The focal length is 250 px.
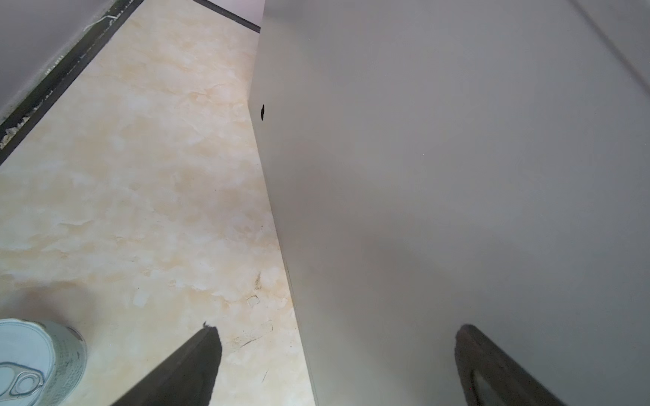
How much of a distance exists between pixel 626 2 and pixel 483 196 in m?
0.059

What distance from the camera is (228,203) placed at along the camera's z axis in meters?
0.355

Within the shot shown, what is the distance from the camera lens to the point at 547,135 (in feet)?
0.246

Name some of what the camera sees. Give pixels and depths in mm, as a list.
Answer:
- floor (136, 188): 320 mm

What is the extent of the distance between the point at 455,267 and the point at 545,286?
0.107 ft

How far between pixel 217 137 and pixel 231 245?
0.161 metres

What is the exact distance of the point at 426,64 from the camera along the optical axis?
108mm

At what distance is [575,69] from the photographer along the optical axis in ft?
0.221

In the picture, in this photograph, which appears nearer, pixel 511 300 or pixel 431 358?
pixel 511 300

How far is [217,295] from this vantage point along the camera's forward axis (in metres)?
0.306

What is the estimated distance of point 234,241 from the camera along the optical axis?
0.338m

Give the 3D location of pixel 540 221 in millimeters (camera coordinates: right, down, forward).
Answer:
(71, 6, 80)

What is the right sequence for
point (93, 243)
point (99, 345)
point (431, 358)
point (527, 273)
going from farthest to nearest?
point (93, 243) → point (99, 345) → point (431, 358) → point (527, 273)

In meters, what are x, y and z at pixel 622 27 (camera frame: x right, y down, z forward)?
(0.076, -0.042, 0.059)

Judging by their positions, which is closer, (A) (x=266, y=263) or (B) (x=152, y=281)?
(B) (x=152, y=281)

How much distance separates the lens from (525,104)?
0.079 m

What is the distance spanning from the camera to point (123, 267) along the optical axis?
0.285 m
